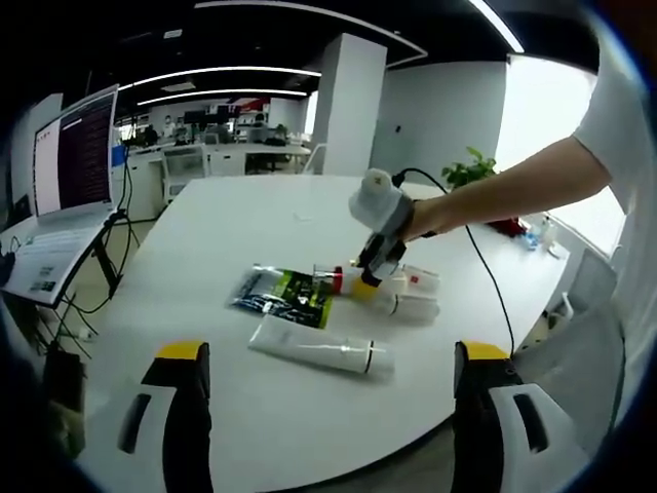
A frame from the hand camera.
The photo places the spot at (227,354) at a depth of 0.23 m.
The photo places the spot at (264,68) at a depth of 3.56 m.
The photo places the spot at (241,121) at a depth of 3.85 m.
